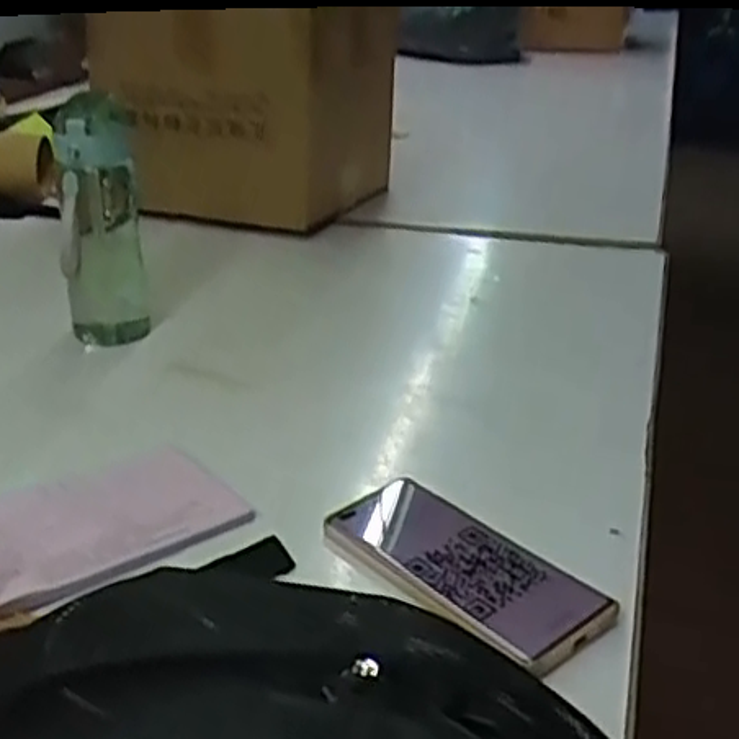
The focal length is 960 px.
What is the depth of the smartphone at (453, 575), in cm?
56.3
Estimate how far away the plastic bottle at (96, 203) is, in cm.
85.0
